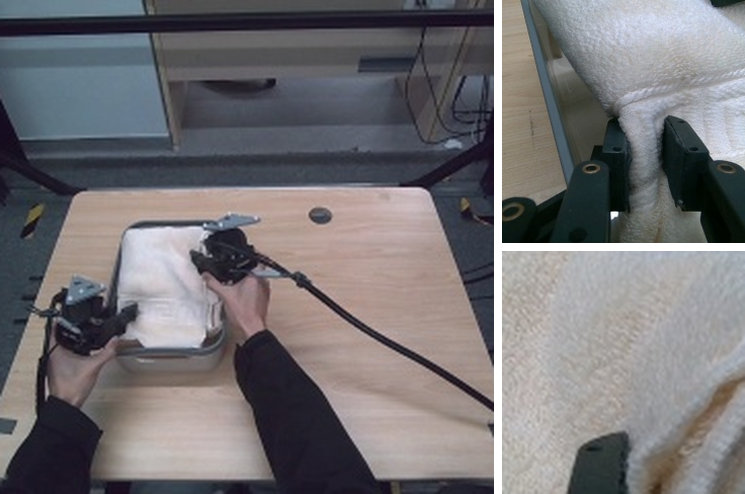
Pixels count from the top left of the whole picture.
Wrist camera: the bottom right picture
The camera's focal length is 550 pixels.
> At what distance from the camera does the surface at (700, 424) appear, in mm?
Depth: 79 mm.
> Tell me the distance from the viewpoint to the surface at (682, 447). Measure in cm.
8.0 cm.
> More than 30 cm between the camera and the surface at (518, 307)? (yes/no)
No.
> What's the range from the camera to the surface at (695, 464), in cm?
Depth: 7.8 cm.
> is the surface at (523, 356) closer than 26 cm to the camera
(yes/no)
Yes.
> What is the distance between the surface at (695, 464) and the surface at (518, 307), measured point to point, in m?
Roughly 0.052 m in a straight line.
